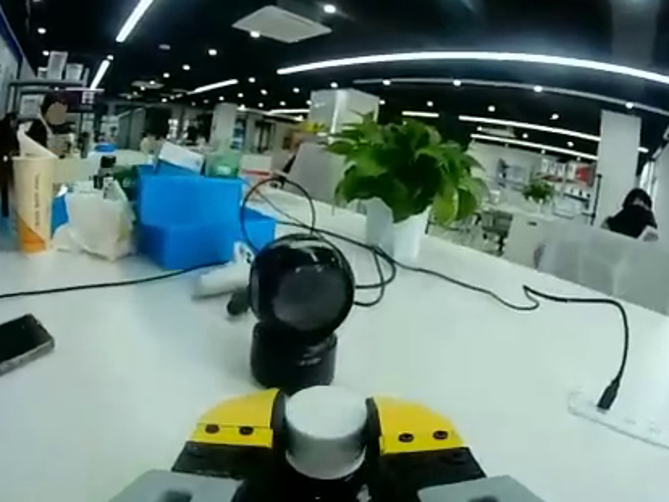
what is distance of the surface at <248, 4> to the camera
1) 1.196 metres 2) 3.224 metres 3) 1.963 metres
2)

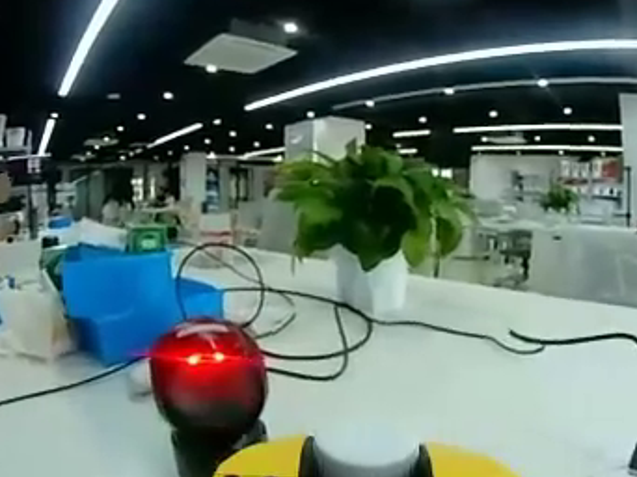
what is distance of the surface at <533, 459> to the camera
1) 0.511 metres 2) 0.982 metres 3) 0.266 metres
3)

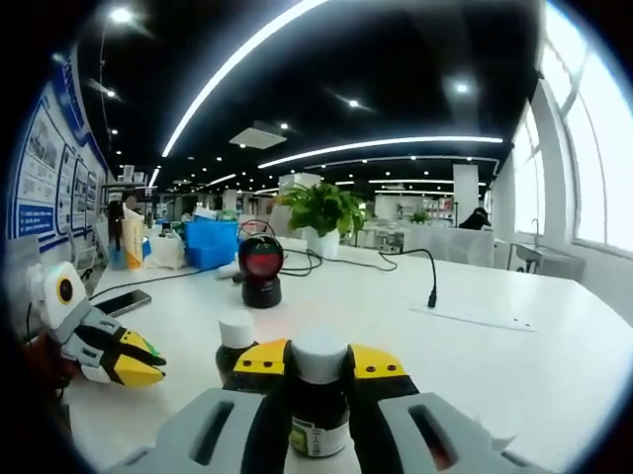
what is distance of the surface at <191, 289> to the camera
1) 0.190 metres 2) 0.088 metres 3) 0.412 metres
3)

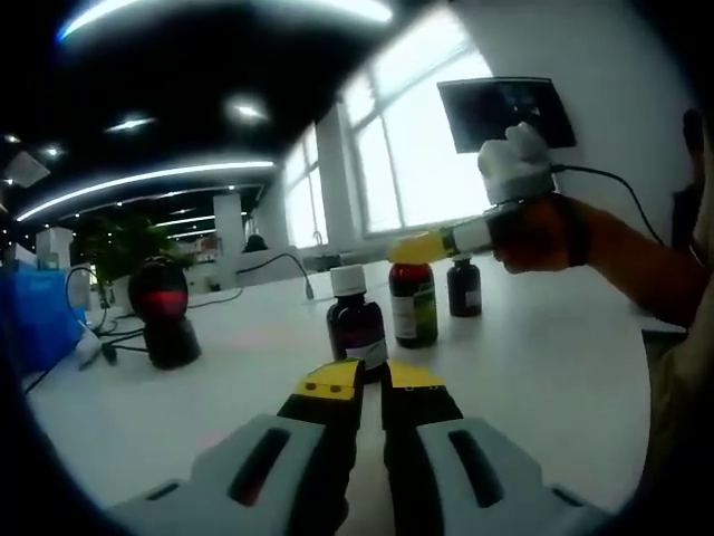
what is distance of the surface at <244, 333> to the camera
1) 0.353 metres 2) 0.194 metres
1)

